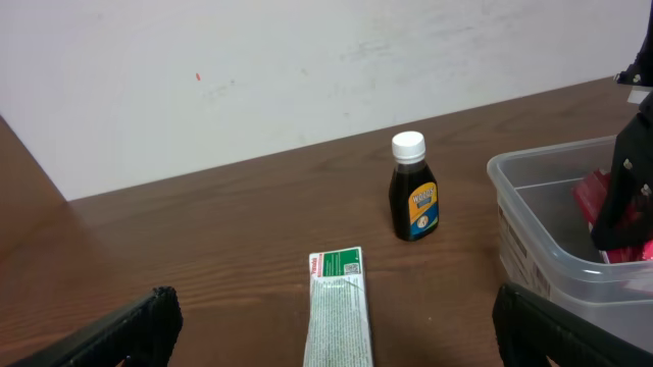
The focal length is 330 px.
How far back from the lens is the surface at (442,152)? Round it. roughly 0.49 m
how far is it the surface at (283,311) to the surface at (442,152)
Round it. roughly 0.33 m
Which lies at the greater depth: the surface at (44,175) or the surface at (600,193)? the surface at (44,175)
